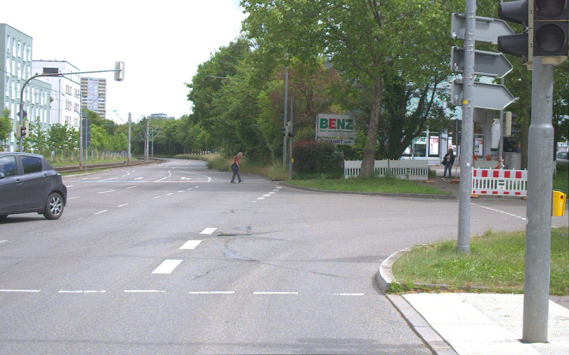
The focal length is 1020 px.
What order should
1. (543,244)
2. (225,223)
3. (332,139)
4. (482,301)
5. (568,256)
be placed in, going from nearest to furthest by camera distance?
(482,301) → (568,256) → (543,244) → (225,223) → (332,139)

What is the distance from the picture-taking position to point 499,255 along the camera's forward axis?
14.4 metres

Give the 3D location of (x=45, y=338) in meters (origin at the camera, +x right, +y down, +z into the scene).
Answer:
(-1.97, 1.36, 8.45)

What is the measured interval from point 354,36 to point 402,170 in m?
7.40

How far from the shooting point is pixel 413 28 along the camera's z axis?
132ft

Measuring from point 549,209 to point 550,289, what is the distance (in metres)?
19.6

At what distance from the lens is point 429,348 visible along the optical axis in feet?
26.8

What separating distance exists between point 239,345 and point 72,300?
2.84 m

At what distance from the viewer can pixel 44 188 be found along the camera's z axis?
21735mm

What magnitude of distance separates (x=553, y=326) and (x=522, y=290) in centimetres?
208

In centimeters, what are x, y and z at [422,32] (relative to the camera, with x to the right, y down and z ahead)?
(579, -585, 4213)

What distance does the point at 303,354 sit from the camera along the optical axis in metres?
7.91

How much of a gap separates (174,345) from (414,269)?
4.64m

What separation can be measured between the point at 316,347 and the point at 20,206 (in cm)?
1385

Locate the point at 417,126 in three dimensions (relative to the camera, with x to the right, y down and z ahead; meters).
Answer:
(7.09, -2.47, 53.26)

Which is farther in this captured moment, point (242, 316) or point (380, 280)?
point (380, 280)

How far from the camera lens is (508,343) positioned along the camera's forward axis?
26.8 ft

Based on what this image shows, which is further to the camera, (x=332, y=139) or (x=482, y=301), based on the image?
(x=332, y=139)

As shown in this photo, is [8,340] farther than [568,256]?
No

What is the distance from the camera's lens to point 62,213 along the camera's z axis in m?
22.4

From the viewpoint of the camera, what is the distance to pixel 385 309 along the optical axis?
10.2 metres

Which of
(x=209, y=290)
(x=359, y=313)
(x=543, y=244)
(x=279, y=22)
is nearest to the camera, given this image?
(x=359, y=313)

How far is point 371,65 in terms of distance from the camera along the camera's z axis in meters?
51.3
